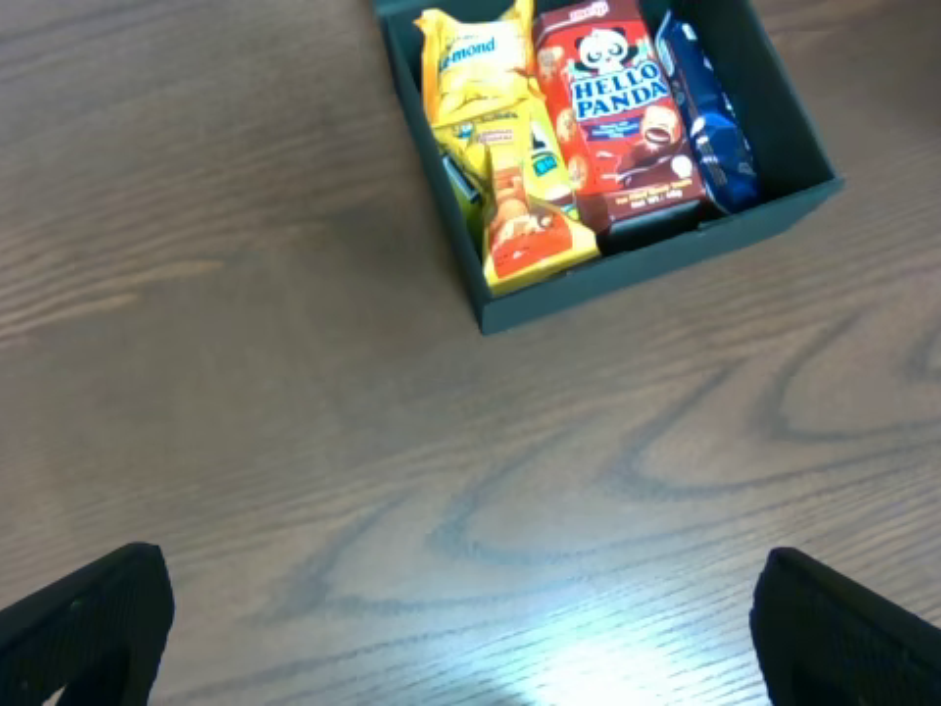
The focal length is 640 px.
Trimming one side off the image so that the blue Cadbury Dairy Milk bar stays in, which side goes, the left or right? left
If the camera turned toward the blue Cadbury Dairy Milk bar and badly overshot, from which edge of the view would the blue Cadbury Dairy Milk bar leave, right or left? left
